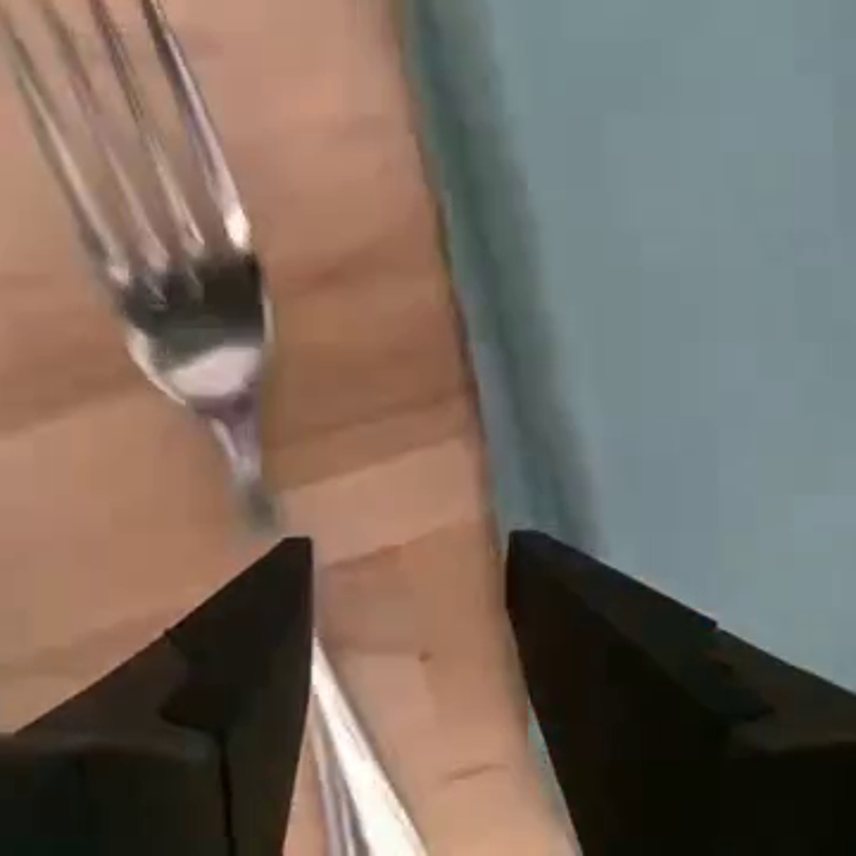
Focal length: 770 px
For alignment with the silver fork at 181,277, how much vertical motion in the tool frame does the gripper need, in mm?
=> 35 mm up
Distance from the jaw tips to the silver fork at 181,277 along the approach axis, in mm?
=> roughly 42 mm
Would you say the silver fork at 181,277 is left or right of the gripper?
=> left
